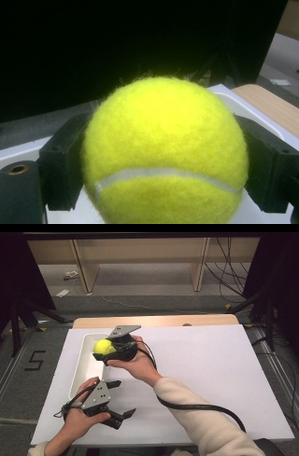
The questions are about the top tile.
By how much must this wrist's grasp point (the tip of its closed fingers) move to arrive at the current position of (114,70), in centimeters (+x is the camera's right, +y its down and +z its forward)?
(-20.1, -24.1, 102.3)

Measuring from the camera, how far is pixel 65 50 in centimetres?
94.8

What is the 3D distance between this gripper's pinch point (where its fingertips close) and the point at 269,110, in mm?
375

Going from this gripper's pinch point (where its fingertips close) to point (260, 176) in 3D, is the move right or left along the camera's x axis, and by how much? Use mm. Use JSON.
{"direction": "right", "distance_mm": 38}

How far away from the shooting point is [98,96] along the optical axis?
1.219 m

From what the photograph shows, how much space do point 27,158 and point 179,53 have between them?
117.6 centimetres

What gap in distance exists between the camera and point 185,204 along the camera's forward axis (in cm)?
6.4

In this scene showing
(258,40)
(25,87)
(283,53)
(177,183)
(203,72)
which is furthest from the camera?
(283,53)

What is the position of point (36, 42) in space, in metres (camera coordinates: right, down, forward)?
(-0.501, -0.310, 0.875)

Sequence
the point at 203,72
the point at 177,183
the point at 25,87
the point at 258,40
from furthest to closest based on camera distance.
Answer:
the point at 203,72 > the point at 258,40 > the point at 25,87 > the point at 177,183

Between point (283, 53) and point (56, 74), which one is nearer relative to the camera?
point (56, 74)

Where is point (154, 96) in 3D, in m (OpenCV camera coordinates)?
(0.002, -0.005, 0.072)

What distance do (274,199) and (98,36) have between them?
40.18 inches

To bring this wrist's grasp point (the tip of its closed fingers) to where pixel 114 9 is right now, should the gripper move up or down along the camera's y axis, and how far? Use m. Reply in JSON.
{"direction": "up", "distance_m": 0.473}

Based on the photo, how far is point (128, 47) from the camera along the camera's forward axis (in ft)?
3.516

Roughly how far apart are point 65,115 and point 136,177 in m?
1.454

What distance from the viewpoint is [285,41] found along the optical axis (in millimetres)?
2402

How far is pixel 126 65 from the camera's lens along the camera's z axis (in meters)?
1.150

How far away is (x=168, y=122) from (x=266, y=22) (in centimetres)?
133.2

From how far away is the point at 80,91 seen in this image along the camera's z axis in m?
1.138

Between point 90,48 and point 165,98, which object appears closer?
point 165,98

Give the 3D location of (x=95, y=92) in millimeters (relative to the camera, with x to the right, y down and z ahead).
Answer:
(-317, -119, 1184)

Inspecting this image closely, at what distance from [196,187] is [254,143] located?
0.034m

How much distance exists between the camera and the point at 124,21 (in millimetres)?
971

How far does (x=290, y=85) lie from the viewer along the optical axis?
170.4cm

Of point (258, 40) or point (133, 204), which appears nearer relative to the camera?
point (133, 204)

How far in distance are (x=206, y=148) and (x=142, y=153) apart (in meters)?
0.021
